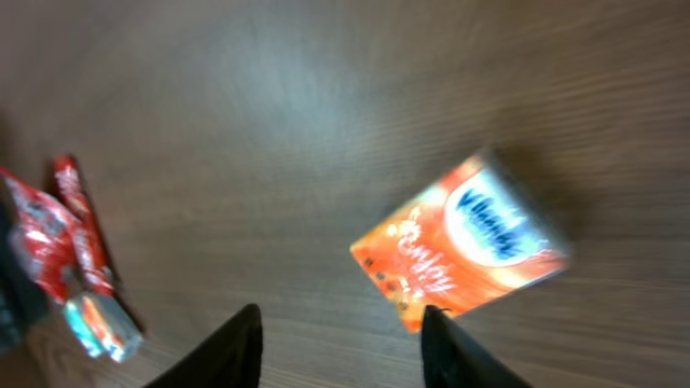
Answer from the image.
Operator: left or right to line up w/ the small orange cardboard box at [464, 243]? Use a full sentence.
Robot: To line up with the small orange cardboard box at [464, 243], the gripper must shift right.
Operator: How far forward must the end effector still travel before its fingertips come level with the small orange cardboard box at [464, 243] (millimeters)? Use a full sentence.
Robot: The forward offset of the small orange cardboard box at [464, 243] from the gripper's fingertips along the gripper's axis is 44 mm.
